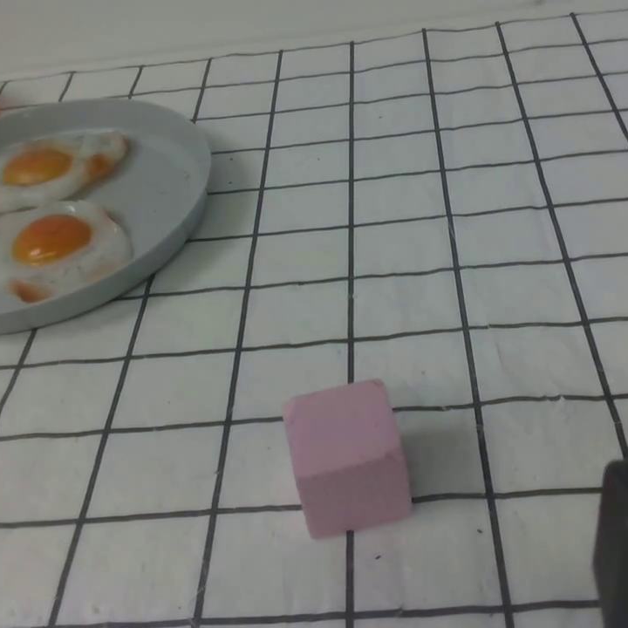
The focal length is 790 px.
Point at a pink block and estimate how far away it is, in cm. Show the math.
Position in the image: (346, 453)
Endpoints: (331, 388), (363, 529)
Apparent size = sqrt((363 - 331)**2 + (529 - 388)**2) = 145 px
True size ~ 4.7 cm
Depth = focal length * true size / apparent size = 790 * 4.7 / 145 = 25.6 cm
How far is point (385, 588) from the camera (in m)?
0.249
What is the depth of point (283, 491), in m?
0.280
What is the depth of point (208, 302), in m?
0.357
